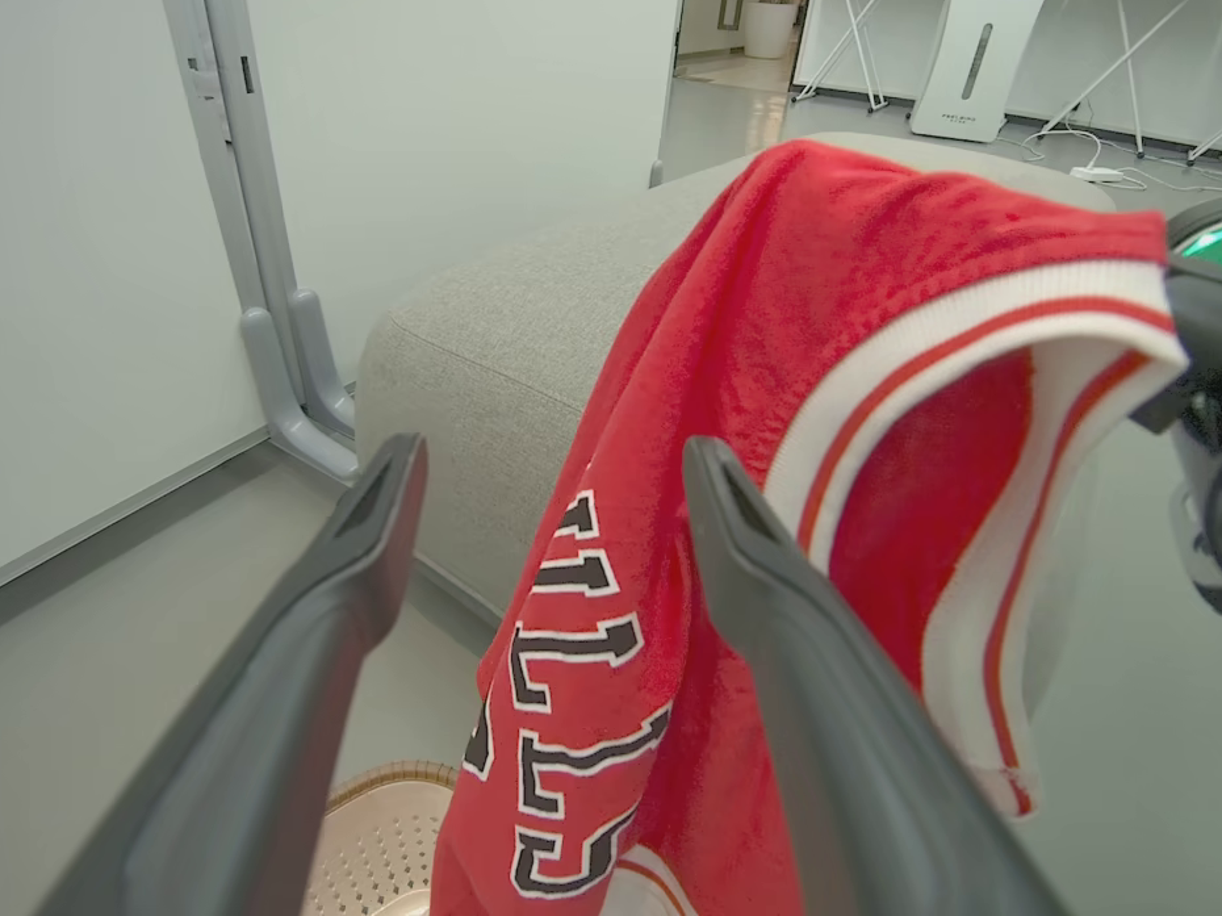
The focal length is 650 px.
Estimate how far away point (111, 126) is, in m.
0.573
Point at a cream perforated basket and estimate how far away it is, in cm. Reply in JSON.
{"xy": [368, 881], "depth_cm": 43.9}
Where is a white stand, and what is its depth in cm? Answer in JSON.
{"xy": [992, 4], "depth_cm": 266.8}
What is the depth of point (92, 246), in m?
0.595
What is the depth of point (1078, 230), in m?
0.104
